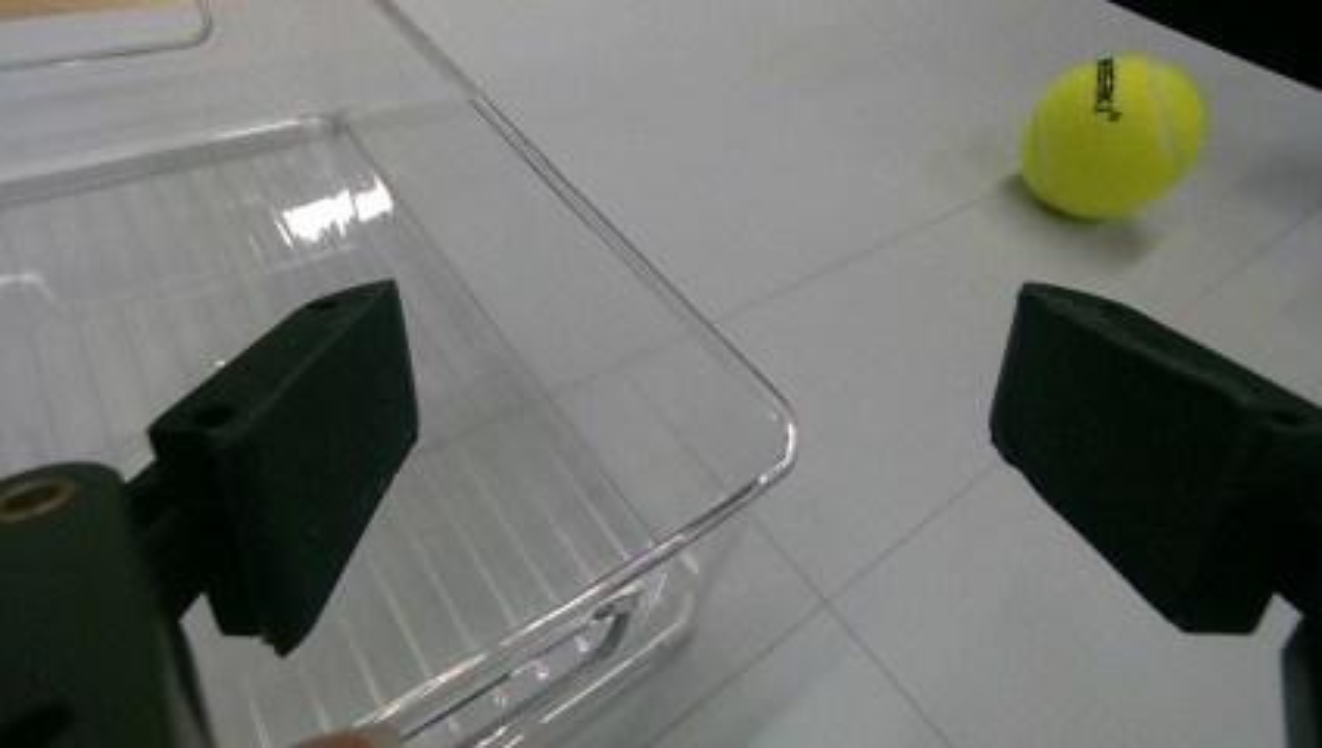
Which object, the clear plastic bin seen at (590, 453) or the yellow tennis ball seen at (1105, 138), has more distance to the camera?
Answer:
The yellow tennis ball.
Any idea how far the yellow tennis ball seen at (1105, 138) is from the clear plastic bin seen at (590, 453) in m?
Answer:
0.243 m.
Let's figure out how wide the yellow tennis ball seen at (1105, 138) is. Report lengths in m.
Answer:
0.063 m.
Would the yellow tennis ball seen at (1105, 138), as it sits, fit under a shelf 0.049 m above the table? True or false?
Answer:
False.
